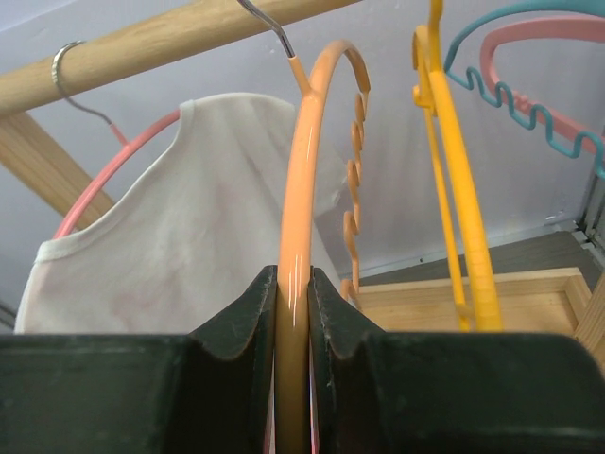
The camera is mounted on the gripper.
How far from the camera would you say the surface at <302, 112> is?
roughly 16 centimetres
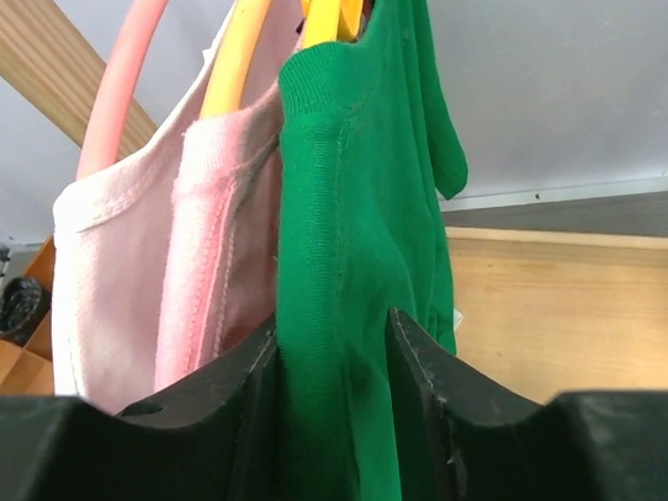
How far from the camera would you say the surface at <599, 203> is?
roughly 64 centimetres
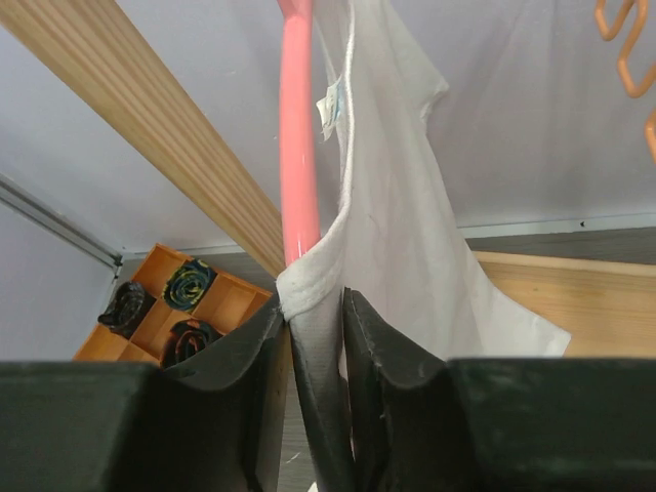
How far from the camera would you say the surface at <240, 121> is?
roughly 50 centimetres
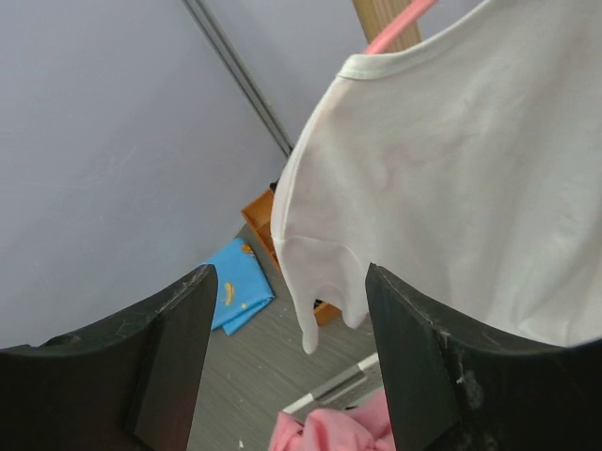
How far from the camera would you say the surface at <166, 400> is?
roughly 9 centimetres
